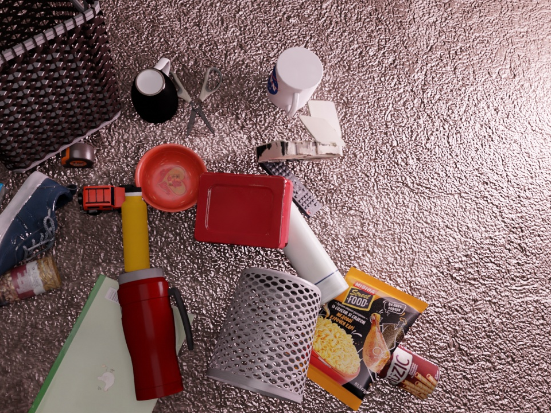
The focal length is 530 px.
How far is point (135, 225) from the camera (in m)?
0.884
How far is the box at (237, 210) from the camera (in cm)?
90.9
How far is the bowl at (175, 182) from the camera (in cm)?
95.9
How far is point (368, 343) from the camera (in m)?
0.900
